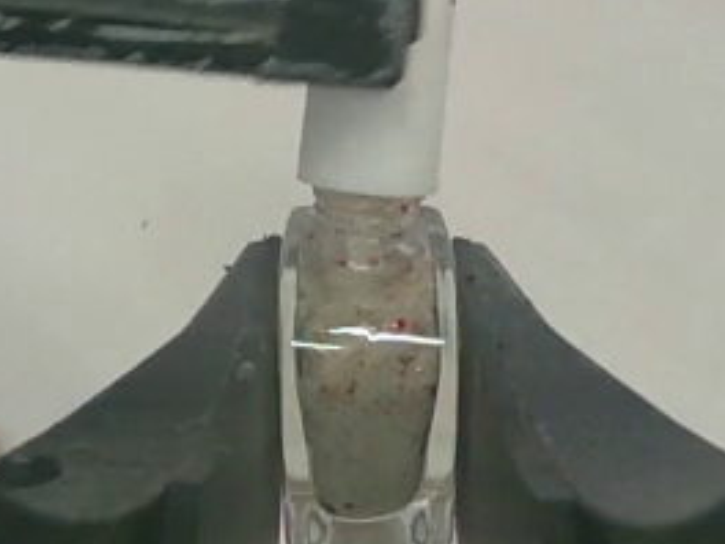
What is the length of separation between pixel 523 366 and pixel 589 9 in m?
0.67

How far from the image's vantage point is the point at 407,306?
0.12 metres

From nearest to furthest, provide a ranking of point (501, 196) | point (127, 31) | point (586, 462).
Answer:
point (586, 462) < point (127, 31) < point (501, 196)

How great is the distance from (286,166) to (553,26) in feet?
0.71

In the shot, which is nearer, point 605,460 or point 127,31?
point 605,460

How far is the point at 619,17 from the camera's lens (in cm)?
72.0

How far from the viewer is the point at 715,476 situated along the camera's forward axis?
7.3 cm

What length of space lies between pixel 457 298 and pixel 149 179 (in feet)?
1.76

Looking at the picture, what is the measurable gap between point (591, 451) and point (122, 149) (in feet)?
1.97

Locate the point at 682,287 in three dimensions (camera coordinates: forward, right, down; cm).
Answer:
(58.9, 17.6, 0.7)

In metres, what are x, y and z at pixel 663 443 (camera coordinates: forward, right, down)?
(0.083, 0.023, 0.013)

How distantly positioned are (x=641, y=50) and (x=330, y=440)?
24.80 inches

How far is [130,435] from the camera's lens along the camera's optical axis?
3.34 inches

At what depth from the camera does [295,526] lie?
130mm

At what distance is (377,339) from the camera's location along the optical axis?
0.12 metres

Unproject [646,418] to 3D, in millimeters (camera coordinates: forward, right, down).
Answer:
(89, 23, 12)

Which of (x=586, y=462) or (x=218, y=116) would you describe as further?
(x=218, y=116)

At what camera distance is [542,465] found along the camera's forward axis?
7.7cm

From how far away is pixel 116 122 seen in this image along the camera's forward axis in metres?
0.66

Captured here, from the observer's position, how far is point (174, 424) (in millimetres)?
88

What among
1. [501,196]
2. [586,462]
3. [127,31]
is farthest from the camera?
[501,196]
